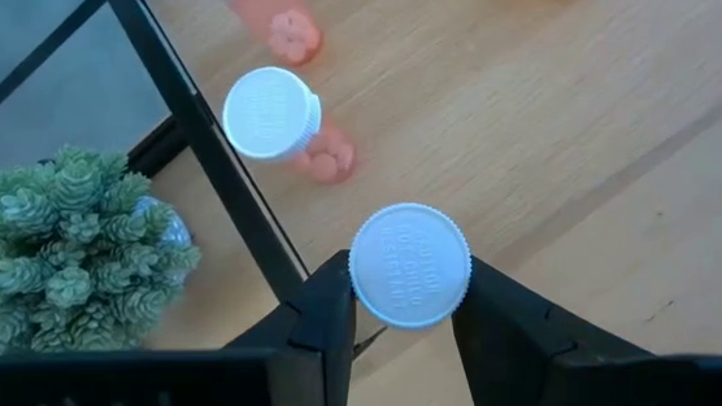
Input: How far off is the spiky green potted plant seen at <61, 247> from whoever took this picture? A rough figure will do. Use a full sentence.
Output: From the viewpoint of this photo, the spiky green potted plant seen at <61, 247> is 24 cm away.
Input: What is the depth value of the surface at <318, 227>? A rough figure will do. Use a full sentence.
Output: From the viewpoint of this photo, the surface at <318, 227> is 17 cm away.
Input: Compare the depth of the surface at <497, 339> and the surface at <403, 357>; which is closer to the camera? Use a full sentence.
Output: Comparing the surface at <497, 339> with the surface at <403, 357>, the nearer to the camera is the surface at <497, 339>.
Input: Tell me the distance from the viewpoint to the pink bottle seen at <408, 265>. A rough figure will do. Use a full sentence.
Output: From the viewpoint of this photo, the pink bottle seen at <408, 265> is 9 cm away.
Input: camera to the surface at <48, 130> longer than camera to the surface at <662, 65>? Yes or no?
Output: yes
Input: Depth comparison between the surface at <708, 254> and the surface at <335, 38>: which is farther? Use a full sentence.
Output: Looking at the surface at <708, 254> and the surface at <335, 38>, the one further back is the surface at <708, 254>.
